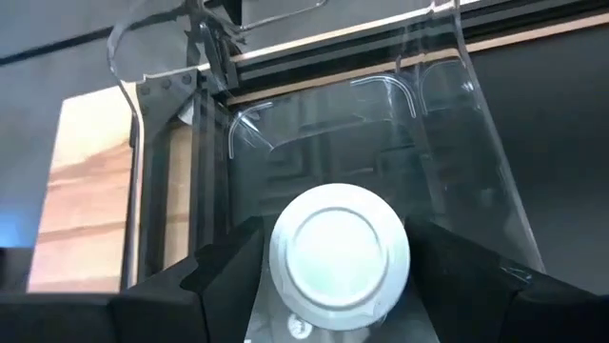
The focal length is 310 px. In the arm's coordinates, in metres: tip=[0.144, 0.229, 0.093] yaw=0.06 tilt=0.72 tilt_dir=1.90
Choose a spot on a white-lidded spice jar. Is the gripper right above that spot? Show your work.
White-lidded spice jar: at (340, 252)
Going straight down, the gripper lands at: (335, 228)
Gap right in the picture ≈ 0.003 m
Gap up in the picture ≈ -0.011 m
Picture right, in the arm's axes = (cos(yaw), sin(yaw)) = (cos(0.06), sin(0.06)) = (0.998, 0.060)
Picture up, in the arm's axes = (-sin(yaw), cos(yaw)) = (-0.060, 0.998)
Move = gap right * picture right + gap up * picture up = 0.003 * (0.998, 0.060) + (-0.011) * (-0.060, 0.998) = (0.004, -0.011) m
New position = tip + move = (0.144, 0.229) + (0.004, -0.011) = (0.148, 0.218) m
Length of the move = sqrt(0.004^2 + (-0.011)^2) = 0.012 m
Lined up (within 0.02 m)? 0.012 < 0.02, so yes
